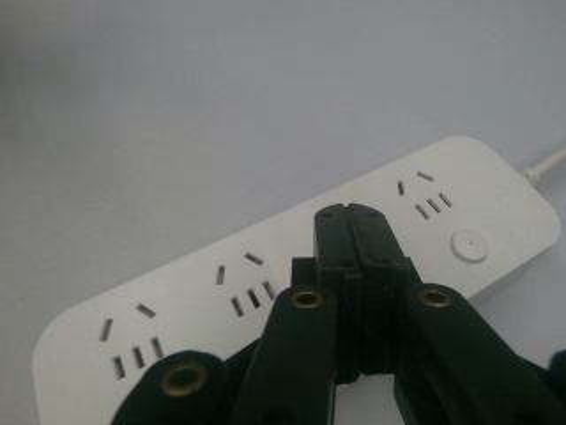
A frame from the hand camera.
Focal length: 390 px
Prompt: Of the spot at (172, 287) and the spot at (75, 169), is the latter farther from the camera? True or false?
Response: true

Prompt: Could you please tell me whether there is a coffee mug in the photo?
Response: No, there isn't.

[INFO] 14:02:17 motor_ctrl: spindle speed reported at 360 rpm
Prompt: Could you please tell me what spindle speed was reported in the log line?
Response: 360 rpm

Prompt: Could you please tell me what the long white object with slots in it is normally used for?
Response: It is used to plug in several electrical devices at once.

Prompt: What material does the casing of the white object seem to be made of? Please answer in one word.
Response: Plastic

